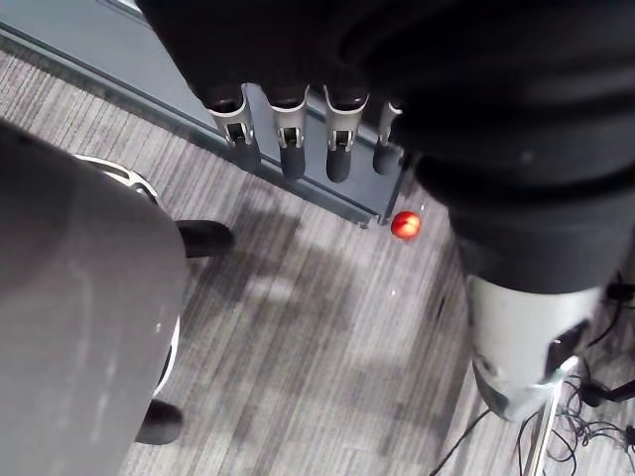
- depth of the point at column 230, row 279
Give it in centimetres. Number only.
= 58.6
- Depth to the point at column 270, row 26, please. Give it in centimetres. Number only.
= 6.6
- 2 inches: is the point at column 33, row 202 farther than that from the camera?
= Yes.
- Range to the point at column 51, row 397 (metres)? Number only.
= 0.102
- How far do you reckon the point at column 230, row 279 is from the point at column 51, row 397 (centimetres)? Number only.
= 49.3
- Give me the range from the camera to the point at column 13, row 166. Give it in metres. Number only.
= 0.087
